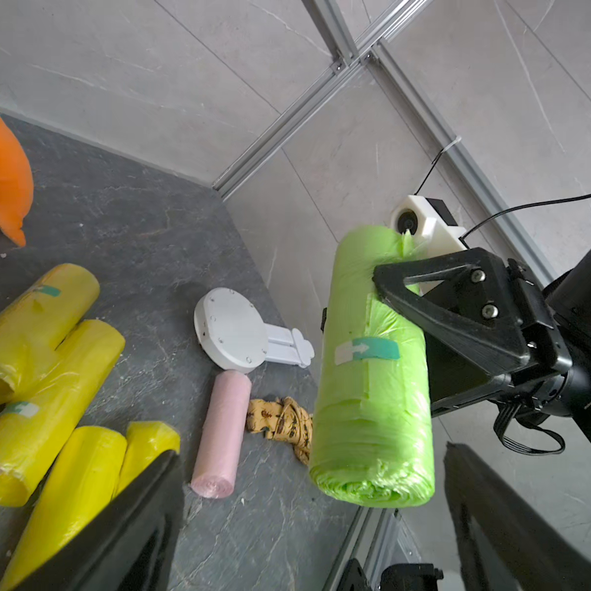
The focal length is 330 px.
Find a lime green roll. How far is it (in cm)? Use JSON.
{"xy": [374, 454], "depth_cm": 10.5}
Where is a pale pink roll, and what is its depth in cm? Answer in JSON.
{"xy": [223, 432], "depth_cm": 39.7}
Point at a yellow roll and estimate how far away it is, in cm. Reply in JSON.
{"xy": [32, 427], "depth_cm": 24.5}
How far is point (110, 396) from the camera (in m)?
0.351
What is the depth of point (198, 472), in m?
0.366
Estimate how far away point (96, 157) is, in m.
0.529
